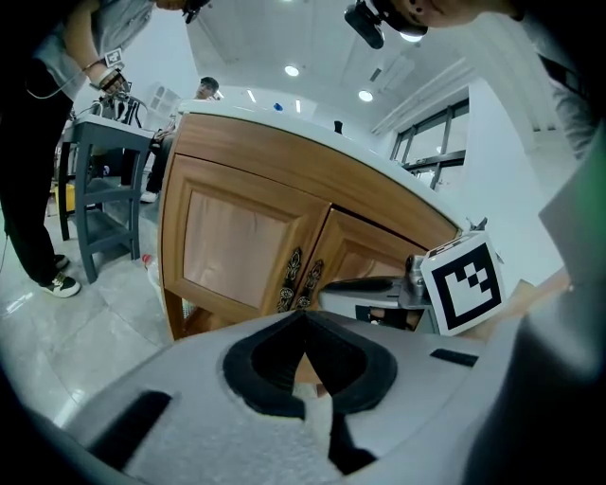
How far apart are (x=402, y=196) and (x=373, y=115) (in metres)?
7.06

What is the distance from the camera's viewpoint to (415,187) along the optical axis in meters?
0.19

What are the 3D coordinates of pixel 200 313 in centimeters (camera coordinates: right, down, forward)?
(-40.5, 29.0, 45.8)

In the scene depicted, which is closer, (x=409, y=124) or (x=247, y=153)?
(x=247, y=153)

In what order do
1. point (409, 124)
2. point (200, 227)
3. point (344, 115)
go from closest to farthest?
point (200, 227) < point (409, 124) < point (344, 115)

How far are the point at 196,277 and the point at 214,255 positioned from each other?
0.07 metres

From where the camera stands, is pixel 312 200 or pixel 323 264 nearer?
pixel 312 200

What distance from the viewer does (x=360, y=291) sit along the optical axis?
5.96 inches

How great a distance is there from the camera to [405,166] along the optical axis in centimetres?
355.0

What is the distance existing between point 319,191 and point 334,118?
677.6 cm

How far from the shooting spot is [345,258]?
22.5 centimetres

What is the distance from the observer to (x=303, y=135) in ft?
0.57

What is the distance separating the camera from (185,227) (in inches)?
8.34

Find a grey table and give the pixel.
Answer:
[100, 181]

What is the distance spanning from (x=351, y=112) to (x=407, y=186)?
6946 mm

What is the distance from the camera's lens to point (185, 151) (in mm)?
170

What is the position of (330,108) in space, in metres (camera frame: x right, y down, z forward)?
(1.148, -5.356, 4.538)

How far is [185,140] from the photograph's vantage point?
0.541ft
